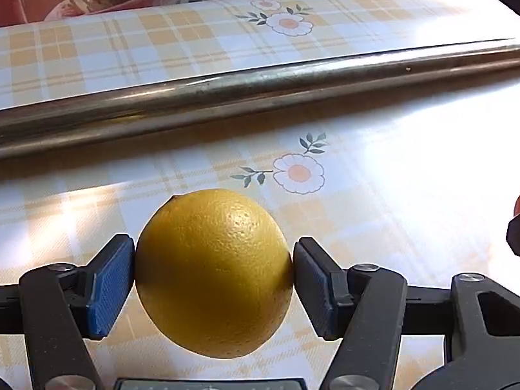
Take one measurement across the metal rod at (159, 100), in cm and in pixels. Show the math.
Actual size ≈ 2.6 cm
Opposite edges: (157, 83), (165, 129)
Size in pixels = √((165 − 157)² + (129 − 83)²) = 47 px
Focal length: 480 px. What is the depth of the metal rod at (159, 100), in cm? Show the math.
Depth = focal length × actual size / size in pixels = 480 × 2.6 / 47 = 26.6 cm
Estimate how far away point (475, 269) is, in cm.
23.1
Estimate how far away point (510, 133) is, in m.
0.32
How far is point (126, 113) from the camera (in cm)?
25.9
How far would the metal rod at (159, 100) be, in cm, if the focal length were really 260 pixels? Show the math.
Depth = focal length × actual size / size in pixels = 260 × 2.6 / 47 = 14.4 cm
